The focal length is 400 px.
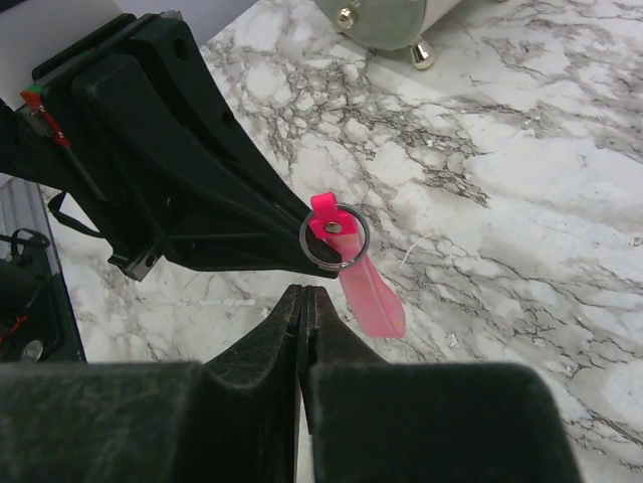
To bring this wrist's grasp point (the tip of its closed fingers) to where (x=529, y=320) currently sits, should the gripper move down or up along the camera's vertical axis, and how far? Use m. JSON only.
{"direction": "down", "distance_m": 0.035}

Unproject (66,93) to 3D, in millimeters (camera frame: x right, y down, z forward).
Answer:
(-83, -48, 126)

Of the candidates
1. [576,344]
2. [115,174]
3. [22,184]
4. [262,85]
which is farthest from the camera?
[22,184]

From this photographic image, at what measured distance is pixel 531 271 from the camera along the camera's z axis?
0.946 feet

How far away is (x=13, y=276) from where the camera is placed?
44.0 cm

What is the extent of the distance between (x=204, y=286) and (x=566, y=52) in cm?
41.8

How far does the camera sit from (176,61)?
0.147 metres

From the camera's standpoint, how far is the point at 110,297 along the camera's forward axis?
0.430 m

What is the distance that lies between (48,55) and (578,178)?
345mm

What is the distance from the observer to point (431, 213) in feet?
1.120

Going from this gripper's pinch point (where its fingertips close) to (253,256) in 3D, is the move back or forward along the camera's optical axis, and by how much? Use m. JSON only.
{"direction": "forward", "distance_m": 0.045}

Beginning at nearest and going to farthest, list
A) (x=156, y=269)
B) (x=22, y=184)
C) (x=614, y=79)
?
1. (x=614, y=79)
2. (x=156, y=269)
3. (x=22, y=184)

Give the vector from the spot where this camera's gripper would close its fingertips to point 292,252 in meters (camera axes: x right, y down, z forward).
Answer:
(-0.007, -0.014, 0.032)

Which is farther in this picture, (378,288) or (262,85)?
(262,85)

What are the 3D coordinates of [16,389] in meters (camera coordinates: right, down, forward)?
(-0.026, 0.012, 0.033)

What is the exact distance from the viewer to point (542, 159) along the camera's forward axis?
12.99 inches

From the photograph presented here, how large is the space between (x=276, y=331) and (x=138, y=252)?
0.119 m

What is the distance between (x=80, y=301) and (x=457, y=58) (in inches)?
19.51

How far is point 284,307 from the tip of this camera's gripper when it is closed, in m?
0.033

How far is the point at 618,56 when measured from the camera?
35.4 cm

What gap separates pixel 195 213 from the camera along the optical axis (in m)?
0.184

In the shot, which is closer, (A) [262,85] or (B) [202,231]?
(B) [202,231]

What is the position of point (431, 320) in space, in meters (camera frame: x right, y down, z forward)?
(0.081, 0.058, 0.297)

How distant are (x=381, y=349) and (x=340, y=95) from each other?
0.301 meters

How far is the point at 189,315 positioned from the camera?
37.9 centimetres

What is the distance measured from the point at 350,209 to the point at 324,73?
1.263 feet

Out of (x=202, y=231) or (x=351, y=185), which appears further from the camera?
(x=351, y=185)
